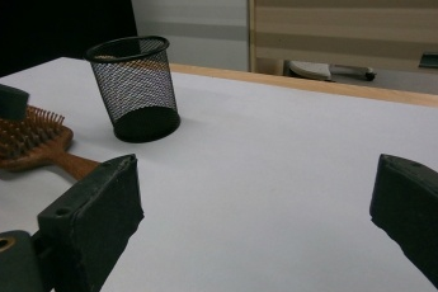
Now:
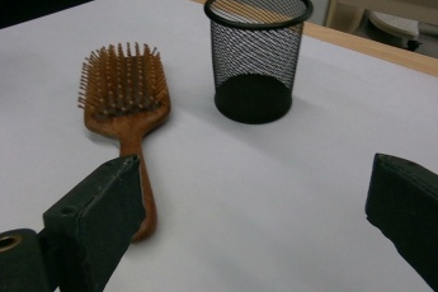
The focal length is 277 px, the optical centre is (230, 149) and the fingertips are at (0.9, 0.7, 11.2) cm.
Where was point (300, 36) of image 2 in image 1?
[168, 64]
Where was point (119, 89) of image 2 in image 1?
[19, 131]
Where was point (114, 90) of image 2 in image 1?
[15, 133]
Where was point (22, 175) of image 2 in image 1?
out of view
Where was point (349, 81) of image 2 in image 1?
[232, 101]
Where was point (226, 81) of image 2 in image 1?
[121, 117]
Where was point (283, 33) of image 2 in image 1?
[151, 61]
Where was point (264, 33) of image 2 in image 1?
[135, 63]
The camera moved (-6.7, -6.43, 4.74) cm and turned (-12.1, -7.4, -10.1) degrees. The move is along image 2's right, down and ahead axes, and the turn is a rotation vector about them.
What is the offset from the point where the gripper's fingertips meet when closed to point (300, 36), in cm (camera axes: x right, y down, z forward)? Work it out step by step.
In image 1: (168, 64)
Lens distortion: small
With the camera's turn undone = (168, 64) rotated by (12.1, 7.4, 10.1) degrees = (223, -11)
Parallax in x = 223 − 300 = -77 px
Pixels from centre = 223 − 230 = -7 px
Depth = (focal length × move right − pixels from centre × move ahead) / parallax = (277 × (-6.7) − (-7) × 4.74) / (-77) = (-1855.9 − (-33.18)) / (-77) = -1822.72 / (-77) = 23.7 cm
Right of the camera = (x − centre x) × depth / focal length = (300 − 230) × 23.7 / 277 = 6.0 cm
Down from the camera = (y − centre y) × depth / focal length = (36 − 149) × 23.7 / 277 = -9.7 cm
From the fingertips = (right, down, depth) − fingertips = (6.0, -9.7, 23.7) − (0.9, 0.7, 11.2) = (5.1, -10.4, 12.5) cm
Is that point where the fingertips would close? no
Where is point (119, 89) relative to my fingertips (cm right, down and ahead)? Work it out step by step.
In image 1: (19, 131)
Lens distortion: small
With the camera's turn undone = (19, 131) rotated by (12.1, 7.4, 10.1) degrees = (73, 42)
Parallax in y = 42 − 89 = -47 px
Pixels from centre = 42 − 149 = -107 px
Depth = (focal length × move down − pixels from centre × move ahead) / parallax = (277 × (-6.43) − (-107) × 4.74) / (-47) = (-1781.11 − (-507.18)) / (-47) = -1273.93 / (-47) = 27.1 cm
Right of the camera = (x − centre x) × depth / focal length = (119 − 230) × 27.1 / 277 = -10.9 cm
Down from the camera = (y − centre y) × depth / focal length = (89 − 149) × 27.1 / 277 = -5.9 cm
From the fingertips = (right, down, depth) − fingertips = (-10.9, -5.9, 27.1) − (0.9, 0.7, 11.2) = (-11.8, -6.6, 15.9) cm
Is that point where the fingertips would close? no
